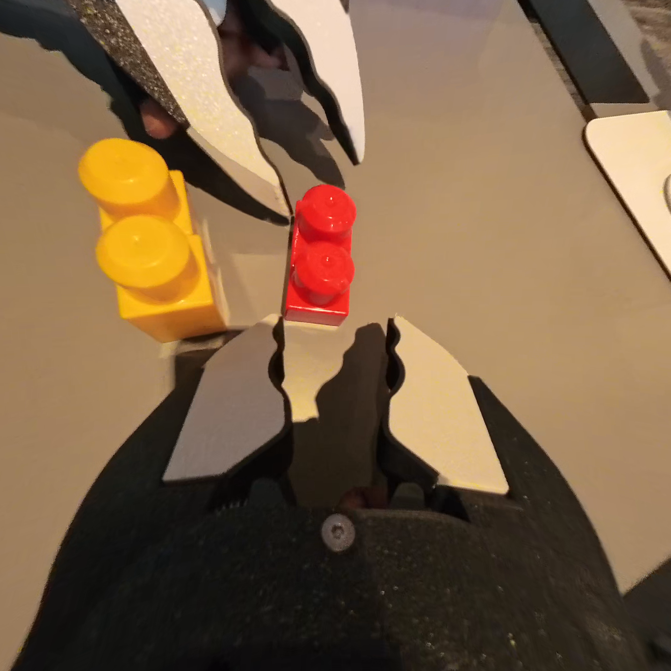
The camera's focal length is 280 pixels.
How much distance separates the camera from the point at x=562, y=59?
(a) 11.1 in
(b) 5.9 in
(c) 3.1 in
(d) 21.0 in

(a)

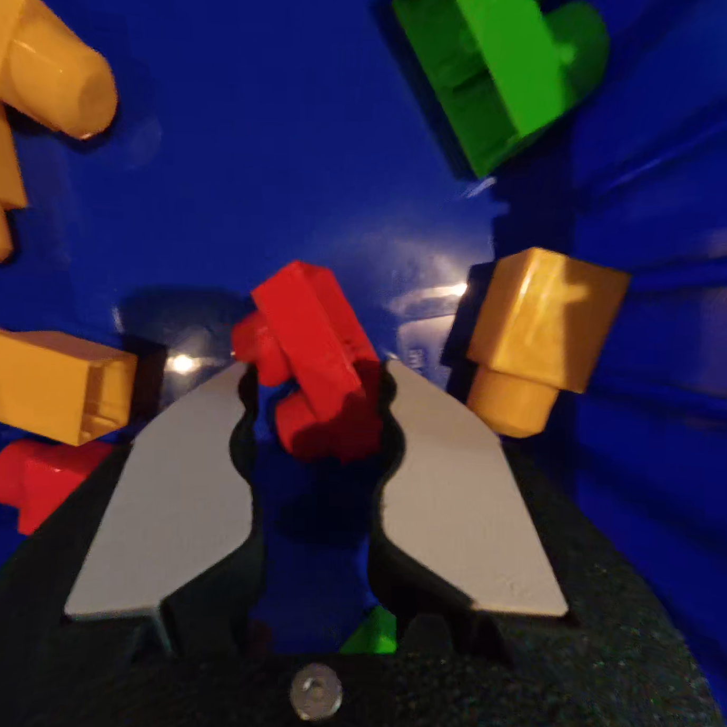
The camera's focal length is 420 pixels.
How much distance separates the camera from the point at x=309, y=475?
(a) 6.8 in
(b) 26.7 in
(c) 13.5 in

(a)

